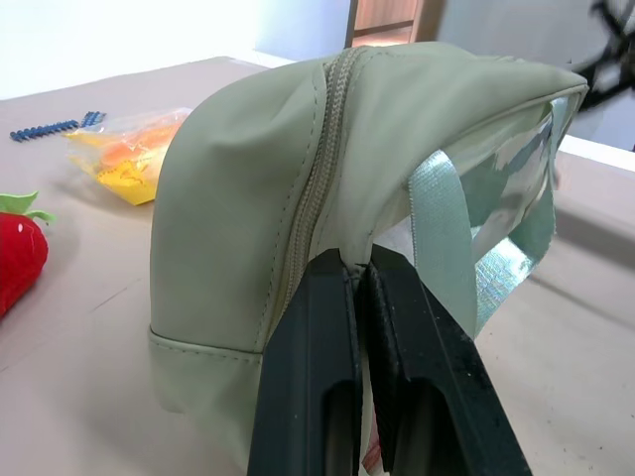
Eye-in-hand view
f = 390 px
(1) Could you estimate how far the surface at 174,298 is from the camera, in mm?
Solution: It's 123 millimetres away.
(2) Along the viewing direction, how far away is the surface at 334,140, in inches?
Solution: The depth is 4.0 inches.
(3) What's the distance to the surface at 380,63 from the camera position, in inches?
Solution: Maybe 4.1 inches.
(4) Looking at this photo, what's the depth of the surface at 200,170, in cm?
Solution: The camera is 10.9 centimetres from the surface at 200,170.
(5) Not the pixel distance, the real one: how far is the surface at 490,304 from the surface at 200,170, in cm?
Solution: I get 15.2 centimetres.
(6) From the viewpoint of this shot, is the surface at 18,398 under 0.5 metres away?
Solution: yes
